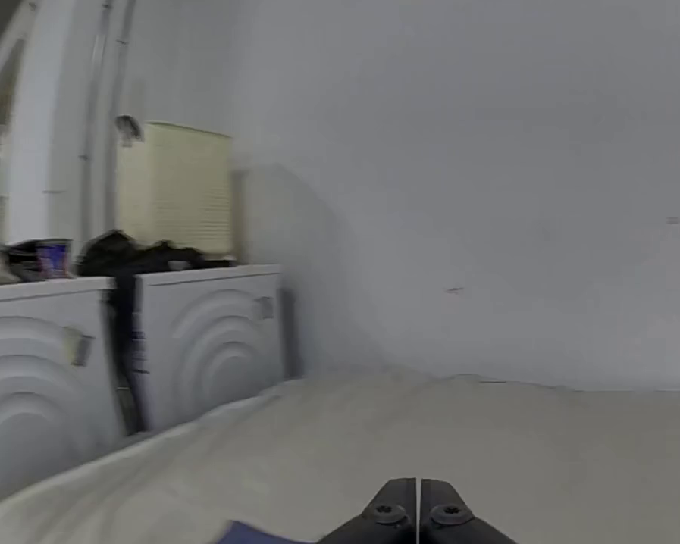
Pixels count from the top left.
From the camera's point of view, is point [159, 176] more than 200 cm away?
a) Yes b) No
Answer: b
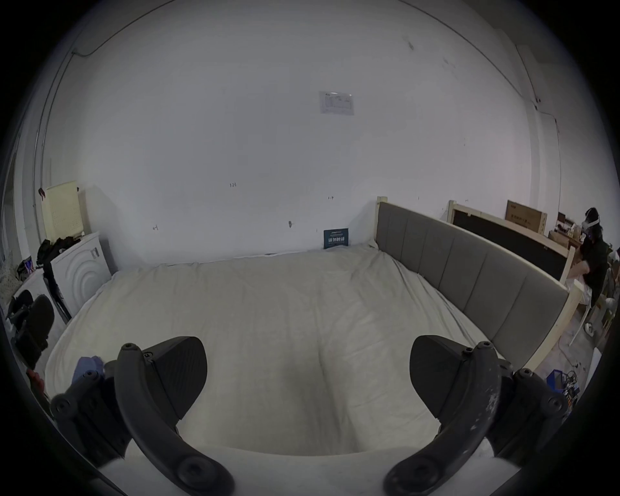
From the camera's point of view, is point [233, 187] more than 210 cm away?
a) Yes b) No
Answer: b
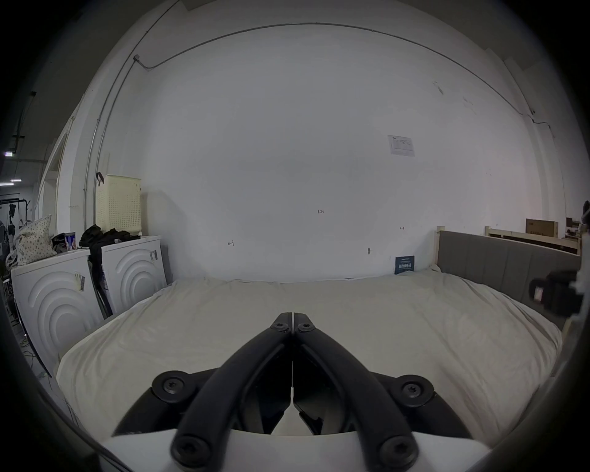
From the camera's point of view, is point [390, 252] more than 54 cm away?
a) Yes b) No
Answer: a
